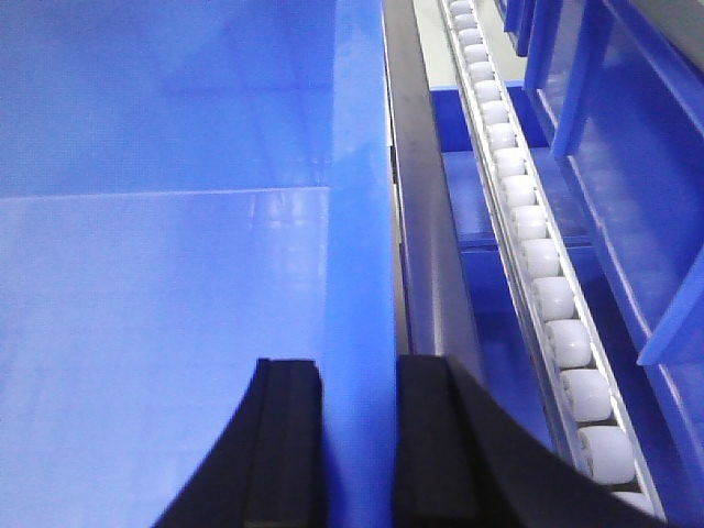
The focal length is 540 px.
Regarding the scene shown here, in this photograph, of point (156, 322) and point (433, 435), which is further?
point (156, 322)

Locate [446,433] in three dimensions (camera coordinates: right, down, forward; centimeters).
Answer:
(1.5, 3.0, 8.8)

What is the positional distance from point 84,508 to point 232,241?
0.150 metres

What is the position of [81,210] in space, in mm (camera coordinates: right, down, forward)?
(-165, -22, 337)

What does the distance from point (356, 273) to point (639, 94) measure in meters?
0.296

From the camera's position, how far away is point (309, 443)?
0.084 m

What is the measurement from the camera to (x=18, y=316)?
0.302m

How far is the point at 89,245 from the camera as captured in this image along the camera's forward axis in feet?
1.057

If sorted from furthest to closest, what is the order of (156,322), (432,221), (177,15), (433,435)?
(432,221)
(156,322)
(177,15)
(433,435)

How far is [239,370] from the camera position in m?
0.274

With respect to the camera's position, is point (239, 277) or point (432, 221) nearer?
point (239, 277)

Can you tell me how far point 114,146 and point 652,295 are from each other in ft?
1.071

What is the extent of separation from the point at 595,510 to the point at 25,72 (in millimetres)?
289

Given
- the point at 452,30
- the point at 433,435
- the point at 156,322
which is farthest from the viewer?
the point at 452,30

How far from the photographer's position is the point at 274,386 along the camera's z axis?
9.8 cm

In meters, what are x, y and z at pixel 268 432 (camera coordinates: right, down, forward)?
(-0.013, 0.030, 0.087)

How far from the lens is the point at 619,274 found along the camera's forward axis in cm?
35.8

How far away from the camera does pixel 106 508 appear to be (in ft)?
0.795

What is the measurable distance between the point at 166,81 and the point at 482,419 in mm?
236

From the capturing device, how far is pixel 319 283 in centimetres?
32.1

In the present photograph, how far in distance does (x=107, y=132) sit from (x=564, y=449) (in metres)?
0.319

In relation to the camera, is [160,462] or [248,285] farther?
[248,285]

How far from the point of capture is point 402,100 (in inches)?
16.08
